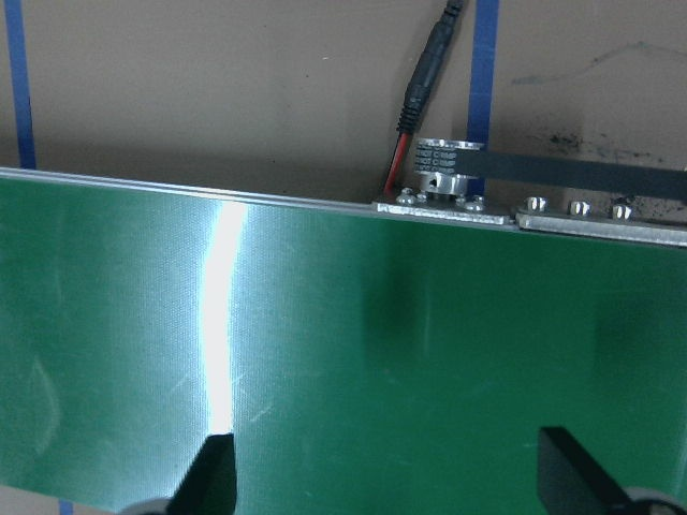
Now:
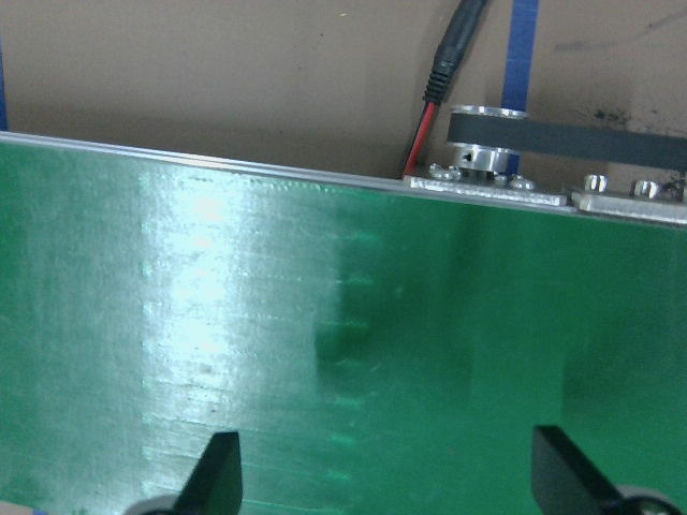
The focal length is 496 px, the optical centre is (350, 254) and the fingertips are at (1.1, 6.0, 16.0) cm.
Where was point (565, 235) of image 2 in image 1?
[508, 248]
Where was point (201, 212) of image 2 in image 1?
[203, 236]
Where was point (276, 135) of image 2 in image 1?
[270, 164]
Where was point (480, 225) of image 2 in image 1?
[437, 242]
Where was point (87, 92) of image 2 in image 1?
[104, 130]
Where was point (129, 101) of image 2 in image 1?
[141, 137]
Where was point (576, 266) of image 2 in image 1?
[520, 275]
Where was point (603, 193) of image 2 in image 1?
[541, 213]
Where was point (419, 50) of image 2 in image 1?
[392, 88]
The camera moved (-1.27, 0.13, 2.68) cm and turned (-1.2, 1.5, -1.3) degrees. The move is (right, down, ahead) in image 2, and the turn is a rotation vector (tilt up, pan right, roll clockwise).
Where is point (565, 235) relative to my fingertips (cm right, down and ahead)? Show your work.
In image 1: (508, 248)
Lens distortion: small
Without the rotation = (508, 248) rotated by (1.2, -1.5, 1.3) degrees = (494, 241)
Parallax in x = 494 - 565 = -71 px
Pixels from centre = 494 - 350 = 144 px
Depth = (focal length · move right - pixels from centre · move ahead) / parallax = (496 · (-1.27) - 144 · 2.68) / (-71) = (-629.92 - 385.92) / (-71) = -1015.84 / (-71) = 14.3 cm
Right of the camera = (x - centre x) · depth / focal length = (565 - 350) · 14.3 / 496 = 6.2 cm
Down from the camera = (y - centre y) · depth / focal length = (235 - 254) · 14.3 / 496 = -0.5 cm
From the fingertips = (right, down, depth) - fingertips = (6.2, -0.5, 14.3) - (1.1, 6.0, 16.0) = (5.1, -6.5, -1.7) cm
Would the fingertips close on that exact spot? no
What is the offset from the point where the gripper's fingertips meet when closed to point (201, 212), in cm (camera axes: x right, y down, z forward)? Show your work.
In image 1: (203, 236)
Lens distortion: small
Without the rotation = (203, 236) rotated by (1.2, -1.5, 1.3) degrees = (189, 222)
Parallax in x = 189 - 201 = -12 px
Pixels from centre = 189 - 350 = -161 px
Depth = (focal length · move right - pixels from centre · move ahead) / parallax = (496 · (-1.27) - (-161) · 2.68) / (-12) = (-629.92 - (-431.48)) / (-12) = -198.44 / (-12) = 16.5 cm
Right of the camera = (x - centre x) · depth / focal length = (201 - 350) · 16.5 / 496 = -5.0 cm
Down from the camera = (y - centre y) · depth / focal length = (212 - 254) · 16.5 / 496 = -1.4 cm
From the fingertips = (right, down, depth) - fingertips = (-5.0, -1.4, 16.5) - (1.1, 6.0, 16.0) = (-6.1, -7.4, 0.5) cm
Would the fingertips close on that exact spot? no
